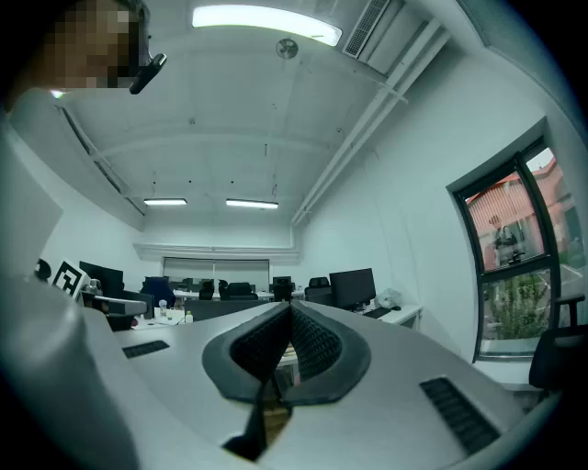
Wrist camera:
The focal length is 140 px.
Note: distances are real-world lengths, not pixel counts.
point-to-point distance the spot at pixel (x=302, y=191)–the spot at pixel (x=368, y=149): 205 cm
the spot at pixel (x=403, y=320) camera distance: 89 cm
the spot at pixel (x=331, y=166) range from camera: 207 cm
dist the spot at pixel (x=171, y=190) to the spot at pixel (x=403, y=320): 504 cm
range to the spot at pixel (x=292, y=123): 194 cm
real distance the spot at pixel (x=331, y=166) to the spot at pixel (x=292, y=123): 98 cm
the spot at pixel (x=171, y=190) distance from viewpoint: 291 cm
